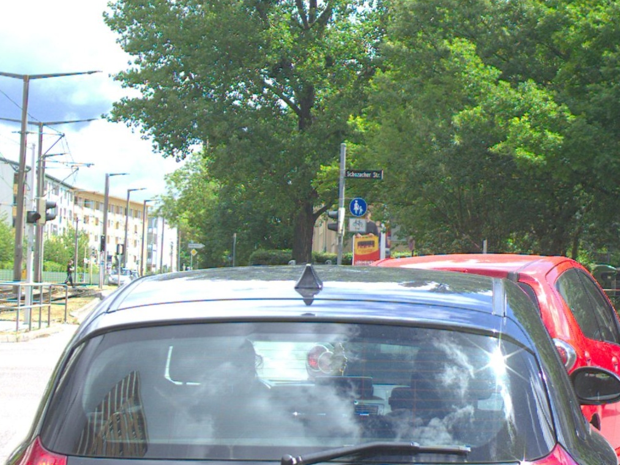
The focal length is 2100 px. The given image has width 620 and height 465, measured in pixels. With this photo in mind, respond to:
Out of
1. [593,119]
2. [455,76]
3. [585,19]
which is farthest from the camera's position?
[455,76]

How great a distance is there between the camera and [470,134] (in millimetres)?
48814

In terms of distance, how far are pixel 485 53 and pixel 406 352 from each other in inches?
1586

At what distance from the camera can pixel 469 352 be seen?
16.2 feet

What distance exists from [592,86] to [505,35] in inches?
266

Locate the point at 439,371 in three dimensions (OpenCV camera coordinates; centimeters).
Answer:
(31, 33, 497)

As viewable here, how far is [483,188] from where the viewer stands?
175 ft

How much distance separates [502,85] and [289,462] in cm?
4057

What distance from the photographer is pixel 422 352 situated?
16.1 feet

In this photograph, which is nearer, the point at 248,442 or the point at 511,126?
the point at 248,442

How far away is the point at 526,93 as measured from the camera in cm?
4482

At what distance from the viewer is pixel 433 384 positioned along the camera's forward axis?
6.09 meters

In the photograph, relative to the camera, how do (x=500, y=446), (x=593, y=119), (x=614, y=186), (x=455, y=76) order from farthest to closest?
(x=455, y=76) > (x=614, y=186) > (x=593, y=119) > (x=500, y=446)

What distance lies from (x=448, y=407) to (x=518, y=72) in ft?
129

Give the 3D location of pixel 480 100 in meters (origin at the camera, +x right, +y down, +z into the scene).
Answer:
(4.15, -3.20, 51.20)

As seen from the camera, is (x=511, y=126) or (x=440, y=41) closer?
(x=511, y=126)

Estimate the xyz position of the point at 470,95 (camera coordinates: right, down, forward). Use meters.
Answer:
(3.89, -3.29, 50.71)

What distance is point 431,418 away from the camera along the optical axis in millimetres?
5243

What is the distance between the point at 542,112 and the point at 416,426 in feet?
131

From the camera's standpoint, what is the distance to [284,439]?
5.25 metres

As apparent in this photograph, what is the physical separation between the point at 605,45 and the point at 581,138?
3.02m

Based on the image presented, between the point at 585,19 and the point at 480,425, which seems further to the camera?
the point at 585,19

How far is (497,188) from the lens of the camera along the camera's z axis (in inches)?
1997
